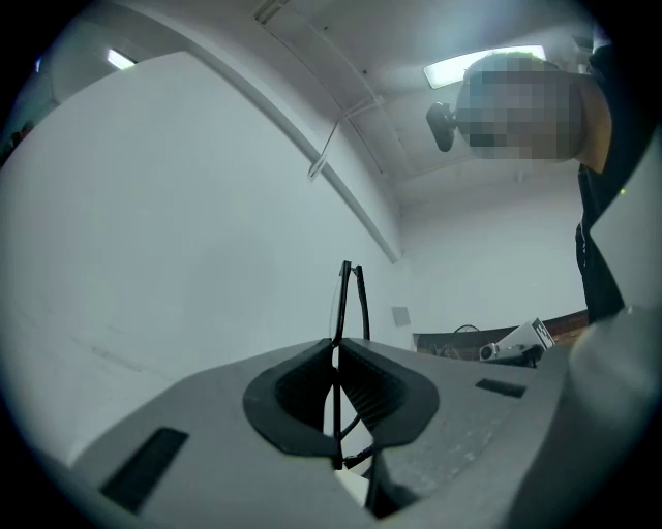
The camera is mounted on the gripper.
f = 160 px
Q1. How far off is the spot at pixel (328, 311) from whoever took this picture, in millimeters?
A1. 714 mm

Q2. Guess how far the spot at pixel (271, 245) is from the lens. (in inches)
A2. 21.1 in

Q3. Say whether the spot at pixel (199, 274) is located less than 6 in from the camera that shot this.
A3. Nope

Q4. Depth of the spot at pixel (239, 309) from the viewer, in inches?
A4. 16.2 in

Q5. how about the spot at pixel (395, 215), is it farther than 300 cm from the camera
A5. Nope

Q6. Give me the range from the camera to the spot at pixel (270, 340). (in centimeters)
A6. 46.8 cm

